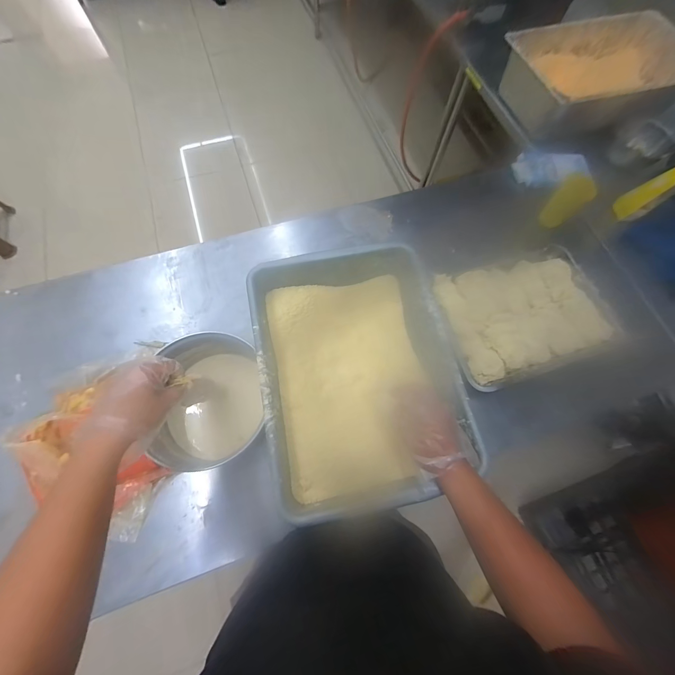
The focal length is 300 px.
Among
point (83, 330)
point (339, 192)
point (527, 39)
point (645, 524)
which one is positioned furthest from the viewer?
point (339, 192)

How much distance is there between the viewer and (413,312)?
0.598 meters

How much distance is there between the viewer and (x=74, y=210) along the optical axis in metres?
2.066

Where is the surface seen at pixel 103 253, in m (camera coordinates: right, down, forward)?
(-1.478, -0.530, 1.902)

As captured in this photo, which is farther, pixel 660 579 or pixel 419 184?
pixel 419 184

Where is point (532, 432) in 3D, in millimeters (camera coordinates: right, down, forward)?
(860, 420, 1331)

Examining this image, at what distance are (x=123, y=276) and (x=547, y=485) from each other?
175.7 cm

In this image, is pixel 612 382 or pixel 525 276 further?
pixel 612 382

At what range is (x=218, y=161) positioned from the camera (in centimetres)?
217.5

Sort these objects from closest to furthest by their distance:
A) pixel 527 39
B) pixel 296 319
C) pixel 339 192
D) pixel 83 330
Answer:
pixel 296 319 < pixel 83 330 < pixel 527 39 < pixel 339 192

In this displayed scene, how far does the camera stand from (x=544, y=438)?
1.306m

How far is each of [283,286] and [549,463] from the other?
1390 mm

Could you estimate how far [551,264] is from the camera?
2.446 feet

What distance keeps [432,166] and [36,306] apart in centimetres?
164.0

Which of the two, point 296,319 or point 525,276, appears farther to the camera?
point 525,276

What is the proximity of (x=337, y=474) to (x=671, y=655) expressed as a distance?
1.499 m

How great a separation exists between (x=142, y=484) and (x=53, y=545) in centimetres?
29.1

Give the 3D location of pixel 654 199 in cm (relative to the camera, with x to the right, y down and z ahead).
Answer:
(79.1, -34.4, 75.3)

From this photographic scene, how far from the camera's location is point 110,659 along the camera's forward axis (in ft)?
3.868

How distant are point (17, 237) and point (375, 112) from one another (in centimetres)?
246.5

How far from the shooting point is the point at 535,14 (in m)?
1.150

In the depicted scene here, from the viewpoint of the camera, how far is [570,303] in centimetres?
70.7

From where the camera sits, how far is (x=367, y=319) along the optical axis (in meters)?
0.675
